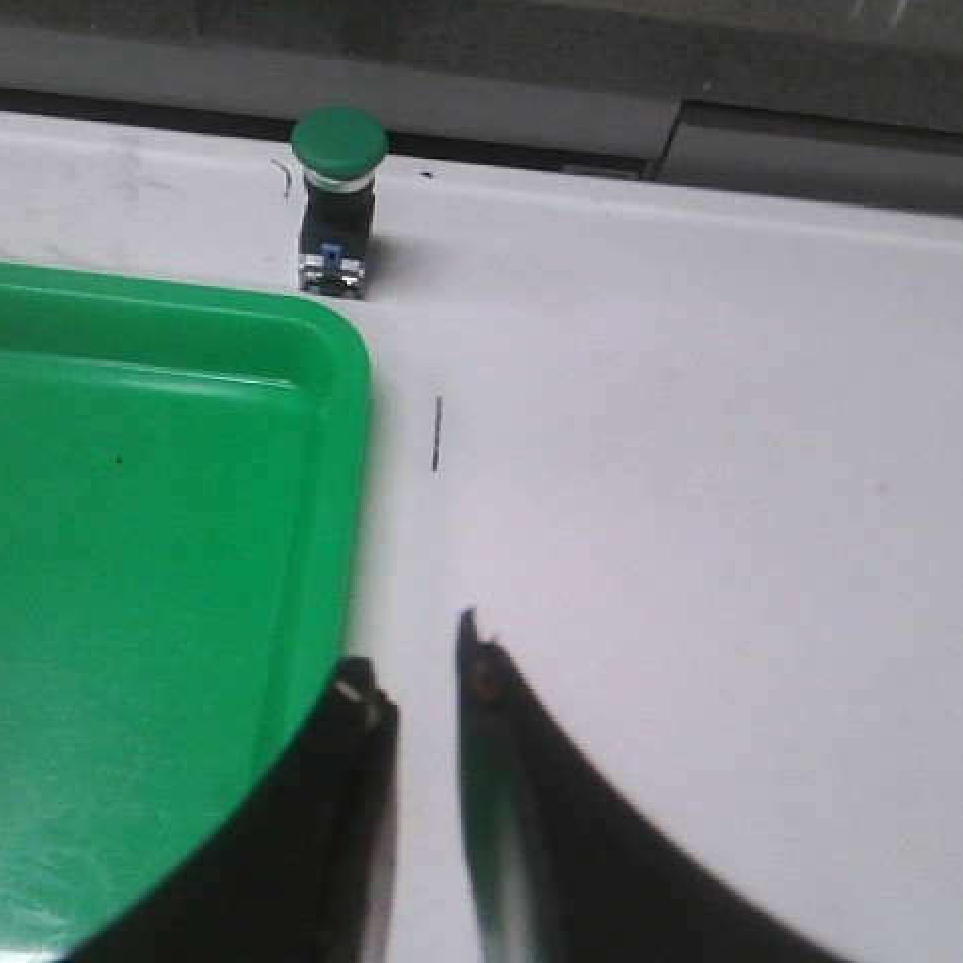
[request] Find the left/right offset of the green button located at (339, 142) relative to the tips of the gripper.
[reply] left 3.2 cm
[request] how far is the green tray located at (65, 490) in front of gripper along the direction its pointing
[reply] about 25.0 cm
[request] Determine whether the green tray located at (65, 490) is positioned to the right of the gripper in the frame.
[reply] no
[request] How much higher or lower than the tool line is the green button located at (339, 142), as seen by the wrist camera?
[reply] up 4.9 cm
